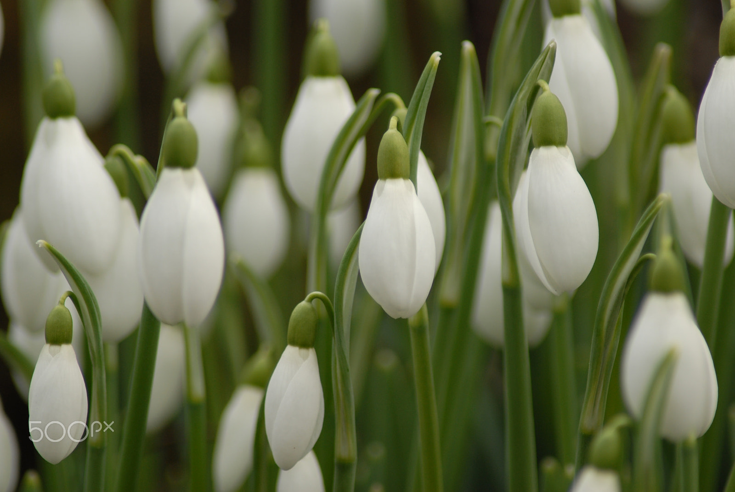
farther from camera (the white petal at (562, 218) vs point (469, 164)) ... point (469, 164)
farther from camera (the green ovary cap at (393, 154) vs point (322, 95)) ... point (322, 95)
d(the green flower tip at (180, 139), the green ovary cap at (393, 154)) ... 3.2 centimetres
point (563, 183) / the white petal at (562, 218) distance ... 0.5 centimetres
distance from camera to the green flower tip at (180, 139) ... 15.8 centimetres
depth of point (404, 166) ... 14.7 centimetres
